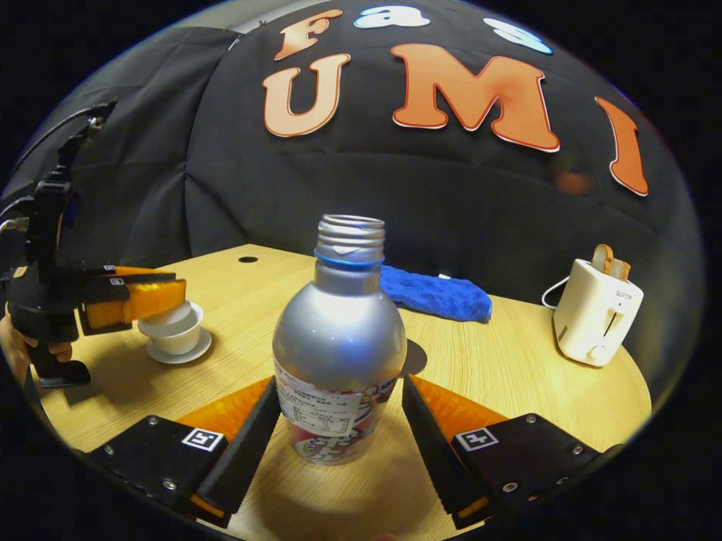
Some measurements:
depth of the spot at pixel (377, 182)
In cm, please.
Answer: Its depth is about 41 centimetres.
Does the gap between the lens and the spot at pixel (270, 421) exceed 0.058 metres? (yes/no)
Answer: Yes
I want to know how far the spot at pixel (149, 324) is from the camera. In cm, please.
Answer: Close to 15 centimetres.
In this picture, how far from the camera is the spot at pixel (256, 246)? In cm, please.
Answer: That's 59 centimetres.
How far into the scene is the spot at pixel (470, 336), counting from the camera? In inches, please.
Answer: It's about 11 inches away.
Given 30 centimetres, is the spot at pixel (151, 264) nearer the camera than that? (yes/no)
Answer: No
